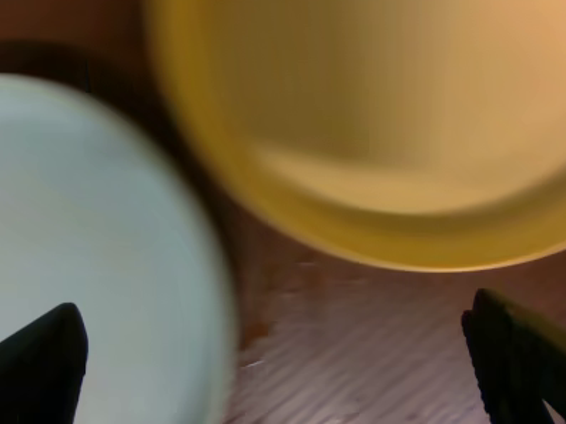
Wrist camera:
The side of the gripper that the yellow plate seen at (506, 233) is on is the right.
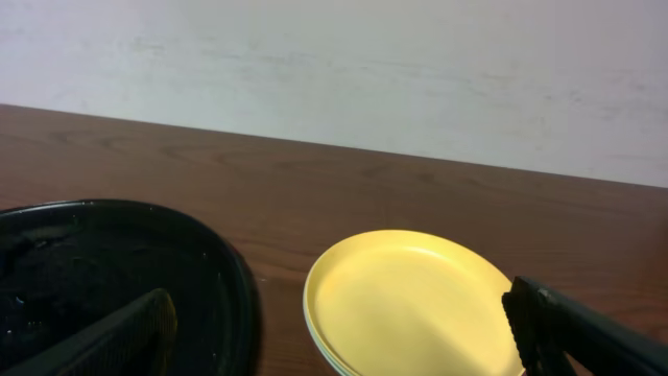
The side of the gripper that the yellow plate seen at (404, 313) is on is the right.
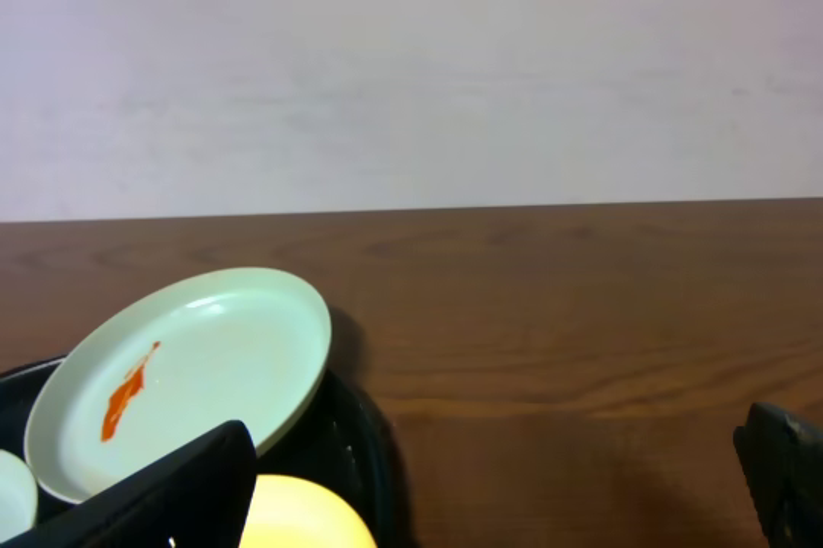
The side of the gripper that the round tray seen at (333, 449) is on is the left.
